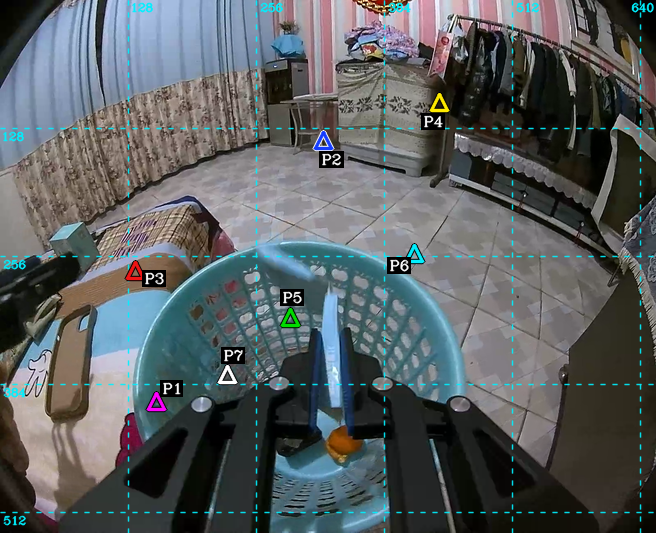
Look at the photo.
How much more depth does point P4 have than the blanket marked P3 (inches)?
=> approx. 46.0 inches
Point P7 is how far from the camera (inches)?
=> approx. 10.3 inches
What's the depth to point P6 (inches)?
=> approx. 41.4 inches
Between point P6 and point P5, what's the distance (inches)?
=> approx. 34.2 inches
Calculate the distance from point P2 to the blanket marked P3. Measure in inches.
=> approx. 96.7 inches
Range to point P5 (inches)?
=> approx. 11.8 inches
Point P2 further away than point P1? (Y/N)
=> Y
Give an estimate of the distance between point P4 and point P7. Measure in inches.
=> approx. 78.8 inches
